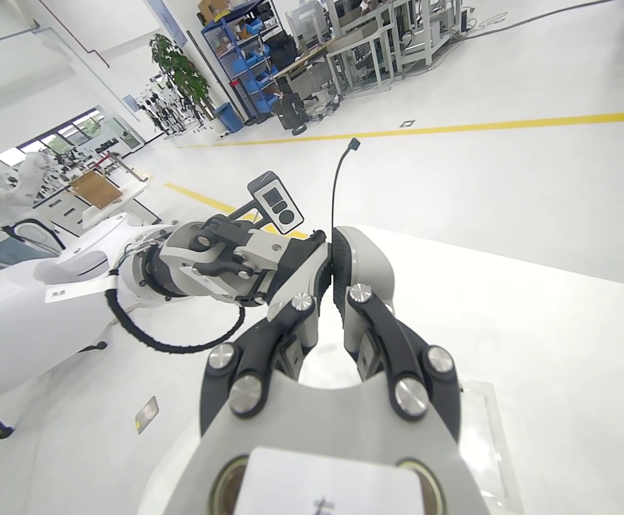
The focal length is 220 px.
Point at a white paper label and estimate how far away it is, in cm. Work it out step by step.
Pixel: (282, 482)
Edges: (243, 481), (419, 481)
Size in pixels = 419 − 243 = 176 px
Real size ≈ 3.6 cm
Depth = focal length × real size / size in pixels = 220 × 3.6 / 176 = 4.5 cm
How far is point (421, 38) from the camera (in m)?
2.856
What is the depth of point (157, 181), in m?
4.443
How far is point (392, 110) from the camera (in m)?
2.622
